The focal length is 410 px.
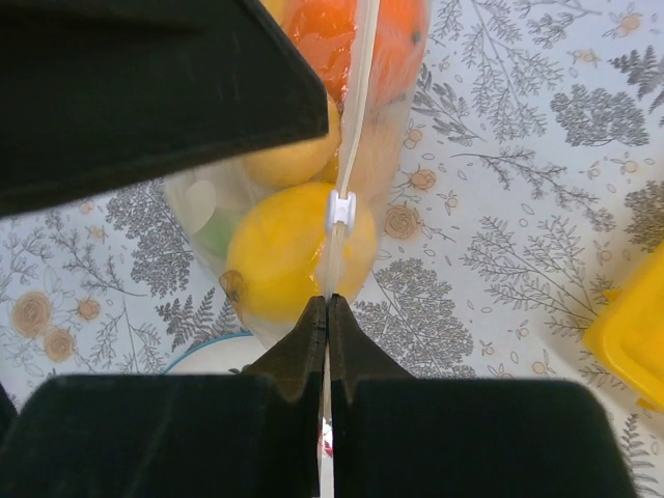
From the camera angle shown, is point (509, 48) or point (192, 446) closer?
point (192, 446)

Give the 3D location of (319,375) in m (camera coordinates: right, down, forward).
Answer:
(-0.003, 0.024, 0.081)

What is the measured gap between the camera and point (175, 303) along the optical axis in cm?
34.0

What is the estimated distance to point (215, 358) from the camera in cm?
31.2

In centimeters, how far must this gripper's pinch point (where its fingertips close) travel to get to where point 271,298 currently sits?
3.7

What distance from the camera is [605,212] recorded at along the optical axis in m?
0.302

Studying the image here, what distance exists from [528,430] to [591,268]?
319mm

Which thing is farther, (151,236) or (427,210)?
(151,236)

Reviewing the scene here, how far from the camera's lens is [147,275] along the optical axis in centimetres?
34.8

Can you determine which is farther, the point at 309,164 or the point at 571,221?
the point at 571,221

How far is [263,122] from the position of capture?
0.271 feet

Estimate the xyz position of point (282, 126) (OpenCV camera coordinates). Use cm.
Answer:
(-1.0, -2.7, 8.6)

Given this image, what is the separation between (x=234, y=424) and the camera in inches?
1.24

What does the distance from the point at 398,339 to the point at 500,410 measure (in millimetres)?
284

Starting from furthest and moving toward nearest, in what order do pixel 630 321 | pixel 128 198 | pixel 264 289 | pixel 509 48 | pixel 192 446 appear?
pixel 128 198 → pixel 509 48 → pixel 630 321 → pixel 264 289 → pixel 192 446

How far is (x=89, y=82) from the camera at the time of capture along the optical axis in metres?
0.061

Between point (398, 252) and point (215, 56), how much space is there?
26.0 centimetres

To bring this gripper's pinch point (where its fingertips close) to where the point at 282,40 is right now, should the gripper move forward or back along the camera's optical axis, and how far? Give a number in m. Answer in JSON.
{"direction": "back", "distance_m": 0.067}

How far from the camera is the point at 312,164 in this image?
192 millimetres

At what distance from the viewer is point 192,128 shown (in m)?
0.073

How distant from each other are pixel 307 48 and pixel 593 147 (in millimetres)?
243

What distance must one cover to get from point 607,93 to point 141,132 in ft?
1.206

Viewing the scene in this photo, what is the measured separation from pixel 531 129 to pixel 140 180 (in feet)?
1.081

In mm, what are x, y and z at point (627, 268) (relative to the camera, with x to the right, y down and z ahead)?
(215, 11, 294)

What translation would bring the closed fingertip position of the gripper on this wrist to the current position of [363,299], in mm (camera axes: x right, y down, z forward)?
(26, 16, 167)

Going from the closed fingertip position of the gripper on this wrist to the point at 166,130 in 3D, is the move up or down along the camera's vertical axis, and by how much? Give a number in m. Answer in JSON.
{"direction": "up", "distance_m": 0.040}

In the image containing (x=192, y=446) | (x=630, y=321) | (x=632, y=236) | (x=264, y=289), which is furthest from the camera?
(x=632, y=236)
